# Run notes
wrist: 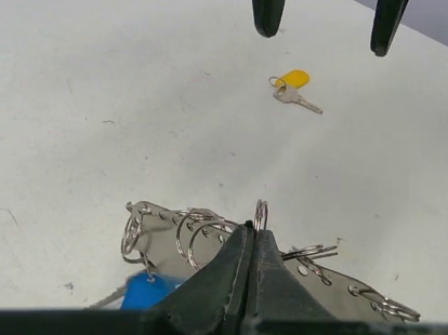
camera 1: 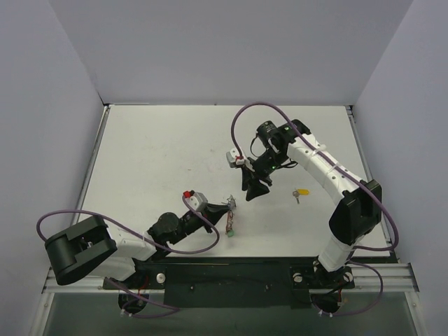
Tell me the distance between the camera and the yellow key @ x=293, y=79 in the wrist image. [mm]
460
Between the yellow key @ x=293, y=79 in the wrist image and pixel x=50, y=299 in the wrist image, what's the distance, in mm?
319
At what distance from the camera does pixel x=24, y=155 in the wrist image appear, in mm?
337
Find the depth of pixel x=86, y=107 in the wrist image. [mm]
384
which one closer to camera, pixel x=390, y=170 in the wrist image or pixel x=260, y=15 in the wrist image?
pixel x=260, y=15 in the wrist image
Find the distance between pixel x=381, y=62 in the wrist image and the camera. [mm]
521
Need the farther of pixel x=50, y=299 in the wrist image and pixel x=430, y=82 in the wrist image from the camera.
pixel x=430, y=82 in the wrist image
